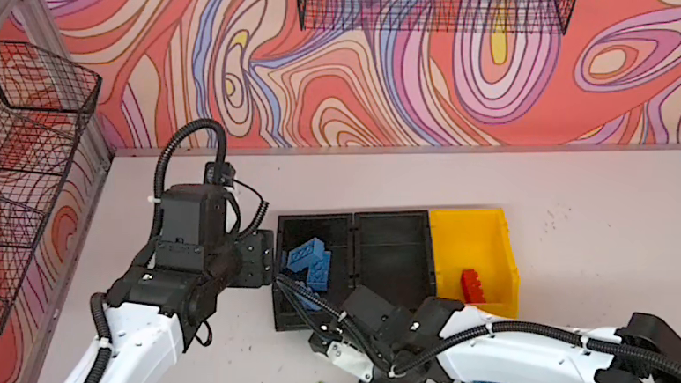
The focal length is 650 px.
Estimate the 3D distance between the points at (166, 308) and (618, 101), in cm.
94.9
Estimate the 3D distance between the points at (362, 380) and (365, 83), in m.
0.582
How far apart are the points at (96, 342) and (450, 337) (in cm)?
31.7
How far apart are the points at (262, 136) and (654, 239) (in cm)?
74.5
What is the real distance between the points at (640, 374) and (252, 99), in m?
0.866
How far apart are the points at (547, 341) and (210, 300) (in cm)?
31.8
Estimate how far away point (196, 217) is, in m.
0.627
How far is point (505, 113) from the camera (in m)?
1.230
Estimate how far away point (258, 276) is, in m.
0.764
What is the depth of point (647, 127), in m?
1.268
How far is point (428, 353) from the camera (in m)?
0.636
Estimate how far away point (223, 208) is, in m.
0.666
